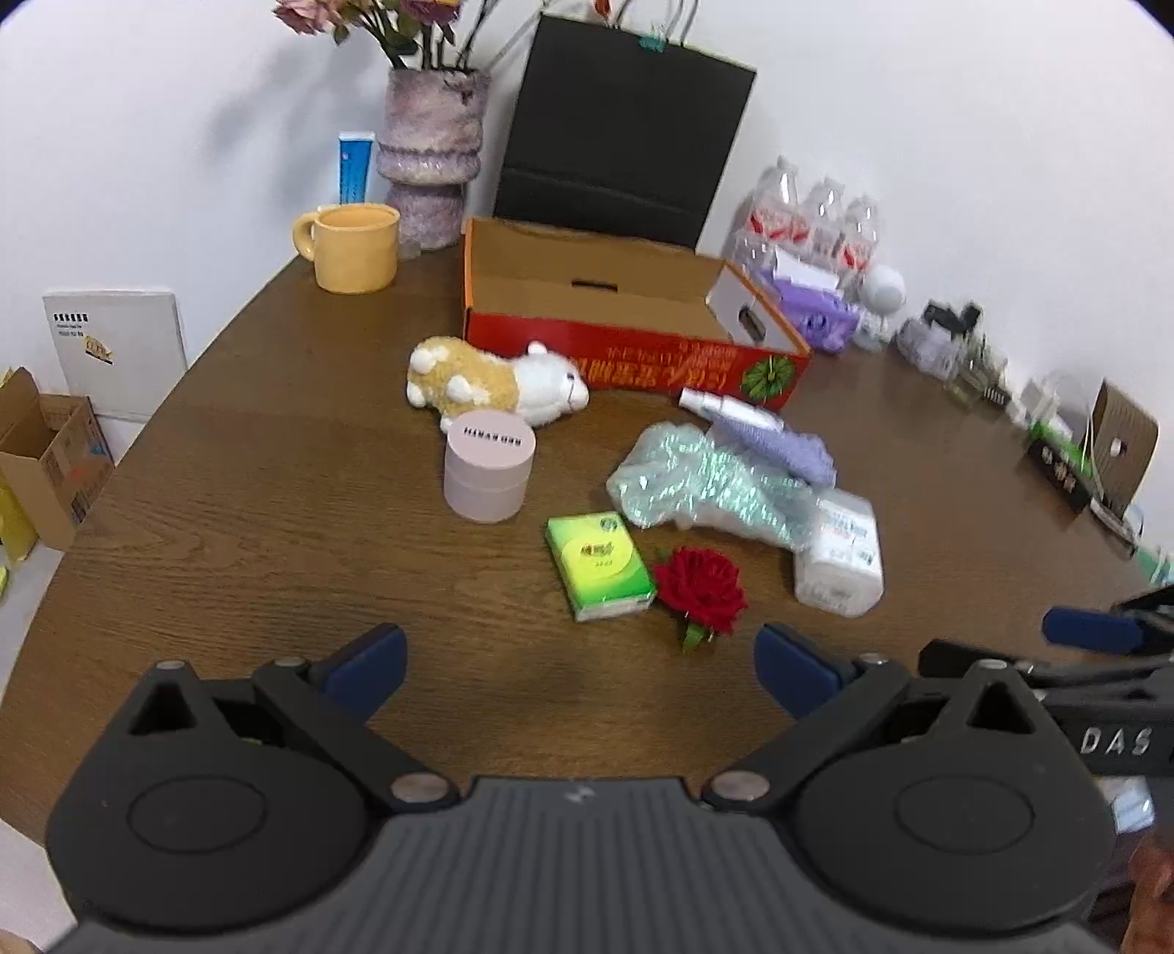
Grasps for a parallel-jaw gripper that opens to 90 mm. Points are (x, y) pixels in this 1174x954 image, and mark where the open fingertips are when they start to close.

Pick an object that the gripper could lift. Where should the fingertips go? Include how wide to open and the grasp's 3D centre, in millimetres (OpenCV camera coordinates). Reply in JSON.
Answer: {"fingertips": [[429, 465], [543, 480]], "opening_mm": 75, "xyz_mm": [-62, -14, 353]}

